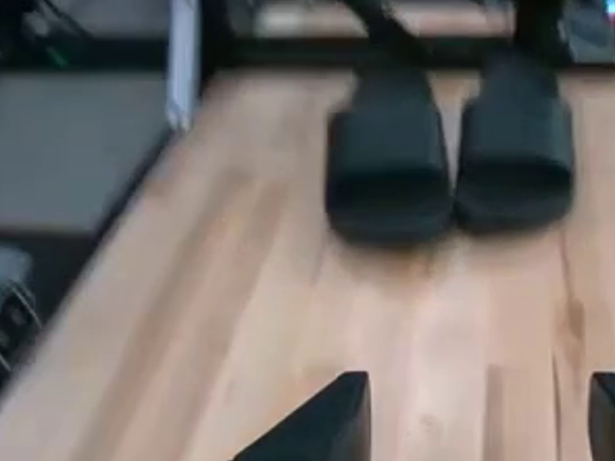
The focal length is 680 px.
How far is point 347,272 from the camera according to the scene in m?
0.52

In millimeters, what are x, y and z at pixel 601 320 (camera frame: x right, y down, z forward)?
(202, 61, 440)

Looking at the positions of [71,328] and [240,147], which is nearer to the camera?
[71,328]

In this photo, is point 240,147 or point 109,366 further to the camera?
point 240,147

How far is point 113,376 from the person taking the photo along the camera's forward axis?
1.577 ft

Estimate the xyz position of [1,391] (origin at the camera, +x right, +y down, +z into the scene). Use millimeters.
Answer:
(-200, 108, 487)

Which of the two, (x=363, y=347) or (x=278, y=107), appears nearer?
(x=363, y=347)

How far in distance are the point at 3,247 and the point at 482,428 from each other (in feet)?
1.43

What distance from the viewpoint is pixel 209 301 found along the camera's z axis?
0.52m

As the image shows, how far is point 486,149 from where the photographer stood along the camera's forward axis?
0.53 m

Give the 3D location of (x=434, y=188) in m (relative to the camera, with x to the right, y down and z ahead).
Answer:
(0.101, -0.033, 0.529)

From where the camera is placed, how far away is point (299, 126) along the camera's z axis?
707 mm

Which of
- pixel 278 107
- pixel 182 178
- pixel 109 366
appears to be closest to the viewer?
pixel 109 366

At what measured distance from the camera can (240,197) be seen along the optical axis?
623 mm

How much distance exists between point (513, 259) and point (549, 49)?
309 millimetres

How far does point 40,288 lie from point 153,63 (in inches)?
15.18

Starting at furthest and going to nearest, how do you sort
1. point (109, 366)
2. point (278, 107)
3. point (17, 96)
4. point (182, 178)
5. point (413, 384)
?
point (17, 96), point (278, 107), point (182, 178), point (109, 366), point (413, 384)

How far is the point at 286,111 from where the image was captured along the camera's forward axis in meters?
0.73

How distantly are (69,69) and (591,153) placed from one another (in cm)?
61.7

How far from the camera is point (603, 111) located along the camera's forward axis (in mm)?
646

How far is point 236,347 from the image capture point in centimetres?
48.1

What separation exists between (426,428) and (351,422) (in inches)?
13.31

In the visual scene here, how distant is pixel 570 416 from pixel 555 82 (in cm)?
37.0
